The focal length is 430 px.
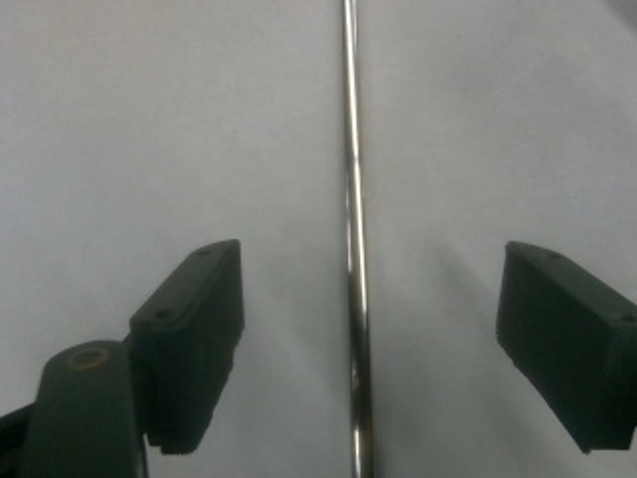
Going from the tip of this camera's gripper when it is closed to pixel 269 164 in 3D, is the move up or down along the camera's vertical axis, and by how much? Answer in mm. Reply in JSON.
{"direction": "up", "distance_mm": 28}

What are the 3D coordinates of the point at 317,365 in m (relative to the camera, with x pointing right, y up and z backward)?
(0.000, -0.036, -0.123)

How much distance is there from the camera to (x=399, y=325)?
122 mm

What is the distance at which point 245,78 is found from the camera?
5.03 inches

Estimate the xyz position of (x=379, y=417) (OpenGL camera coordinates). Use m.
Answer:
(0.017, -0.050, -0.121)

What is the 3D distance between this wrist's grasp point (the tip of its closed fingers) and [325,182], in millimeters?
28

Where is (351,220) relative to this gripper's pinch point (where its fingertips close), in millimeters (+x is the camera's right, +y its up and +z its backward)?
(-3, 12, -12)

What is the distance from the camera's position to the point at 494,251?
12.1cm

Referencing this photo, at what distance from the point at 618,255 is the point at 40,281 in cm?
16.6

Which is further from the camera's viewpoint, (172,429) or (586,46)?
(586,46)

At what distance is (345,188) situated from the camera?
125 mm

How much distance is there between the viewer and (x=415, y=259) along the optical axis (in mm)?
123

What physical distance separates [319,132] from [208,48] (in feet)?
0.137

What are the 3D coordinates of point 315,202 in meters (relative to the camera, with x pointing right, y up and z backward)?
(-0.001, 0.011, -0.125)

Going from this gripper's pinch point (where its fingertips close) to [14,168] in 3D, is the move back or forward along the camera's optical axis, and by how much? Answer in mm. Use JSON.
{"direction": "forward", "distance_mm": 18}

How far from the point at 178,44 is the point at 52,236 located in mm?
67

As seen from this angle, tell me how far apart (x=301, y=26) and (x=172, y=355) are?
0.103 metres

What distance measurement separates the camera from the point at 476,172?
0.123 meters

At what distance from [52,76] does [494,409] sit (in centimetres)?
16.1

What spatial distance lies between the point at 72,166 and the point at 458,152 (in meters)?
0.113

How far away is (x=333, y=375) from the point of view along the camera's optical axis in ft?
0.401

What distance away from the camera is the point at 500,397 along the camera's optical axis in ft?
0.392

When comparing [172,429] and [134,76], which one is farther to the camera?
[134,76]

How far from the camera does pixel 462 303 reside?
121mm

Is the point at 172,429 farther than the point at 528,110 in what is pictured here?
No
